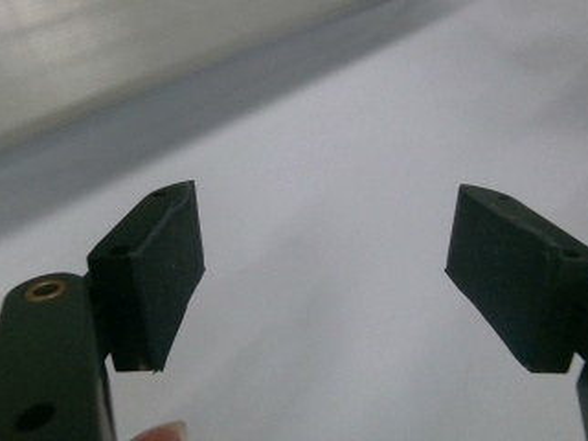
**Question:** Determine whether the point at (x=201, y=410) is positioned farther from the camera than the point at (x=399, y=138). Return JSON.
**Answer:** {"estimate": false}

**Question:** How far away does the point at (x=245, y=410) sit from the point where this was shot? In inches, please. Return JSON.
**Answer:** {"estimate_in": 5.9}

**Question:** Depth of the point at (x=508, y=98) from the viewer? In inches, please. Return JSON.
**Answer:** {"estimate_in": 11.0}

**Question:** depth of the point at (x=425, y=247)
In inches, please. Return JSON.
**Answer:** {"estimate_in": 7.9}

